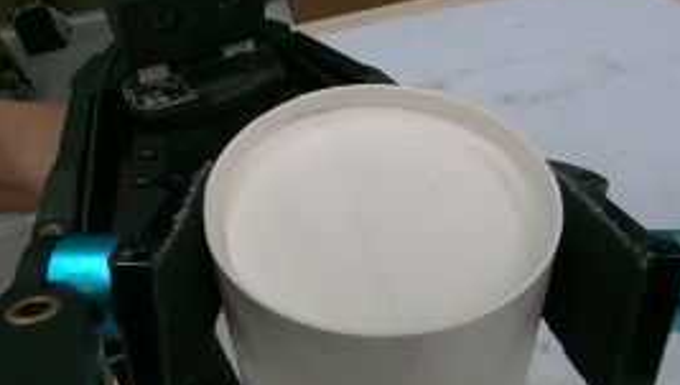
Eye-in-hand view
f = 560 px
Q: For this image, determine the depth of the spot at pixel (44,24).
A: roughly 216.6 cm
Q: For this image, determine the depth of the cup seen at (378,220).
A: roughly 8.3 cm
Q: For this image, determine the depth of the spot at pixel (322,1).
A: roughly 192.3 cm
Q: For this image, determine the depth of the spot at pixel (441,365).
A: roughly 7.4 cm
Q: For this image, determine the depth of the spot at pixel (597,360).
A: roughly 8.1 cm
Q: For this image, determine the depth of the spot at pixel (138,116).
A: roughly 16.2 cm
